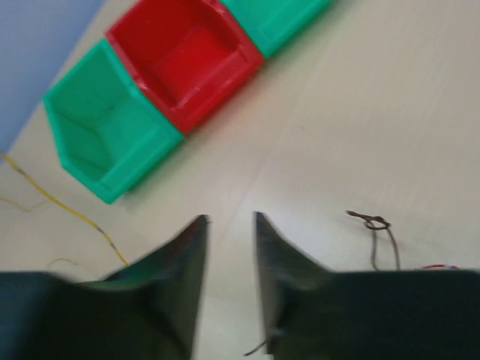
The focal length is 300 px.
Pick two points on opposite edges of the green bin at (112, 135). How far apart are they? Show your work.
True size: about 11.6 cm
Edge pixels: (60, 159), (141, 93)
Size in pixels = sqrt((141 - 60)^2 + (159 - 93)^2) = 104 px
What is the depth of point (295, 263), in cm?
8.3
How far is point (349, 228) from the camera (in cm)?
24.5
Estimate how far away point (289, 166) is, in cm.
28.8
